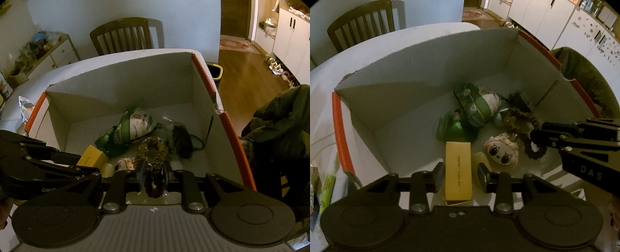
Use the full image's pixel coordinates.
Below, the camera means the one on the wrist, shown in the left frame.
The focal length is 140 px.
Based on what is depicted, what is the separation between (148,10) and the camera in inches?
31.69

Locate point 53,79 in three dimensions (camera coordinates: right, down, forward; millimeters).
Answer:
(-422, -210, 479)

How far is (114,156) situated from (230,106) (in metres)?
1.286

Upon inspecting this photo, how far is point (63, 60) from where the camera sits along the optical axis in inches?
37.68

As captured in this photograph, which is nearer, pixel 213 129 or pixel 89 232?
pixel 89 232

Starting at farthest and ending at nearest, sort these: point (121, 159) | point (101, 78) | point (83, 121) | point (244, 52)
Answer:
1. point (244, 52)
2. point (83, 121)
3. point (101, 78)
4. point (121, 159)

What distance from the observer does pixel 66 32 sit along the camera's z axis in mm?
914

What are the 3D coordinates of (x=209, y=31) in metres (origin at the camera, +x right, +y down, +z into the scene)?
(0.438, -0.773, 0.892)

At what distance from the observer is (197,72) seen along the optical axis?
0.595 feet

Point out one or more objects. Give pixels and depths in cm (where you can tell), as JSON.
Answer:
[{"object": "green jacket", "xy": [280, 120]}, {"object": "box", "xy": [125, 77], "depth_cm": 22.5}, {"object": "cord", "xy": [182, 141]}, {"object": "yellow carton", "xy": [93, 156], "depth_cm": 20.5}, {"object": "wooden chair", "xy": [124, 32], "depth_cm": 90.3}, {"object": "brown scrunchie", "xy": [153, 154]}]

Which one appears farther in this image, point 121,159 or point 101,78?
point 101,78

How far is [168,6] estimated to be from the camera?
0.765m

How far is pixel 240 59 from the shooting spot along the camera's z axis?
163.2 centimetres

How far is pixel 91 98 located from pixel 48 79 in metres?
0.471

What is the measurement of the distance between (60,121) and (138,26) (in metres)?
0.919

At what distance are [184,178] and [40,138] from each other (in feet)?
0.800

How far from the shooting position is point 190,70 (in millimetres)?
215

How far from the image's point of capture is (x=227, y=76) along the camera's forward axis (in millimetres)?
1458
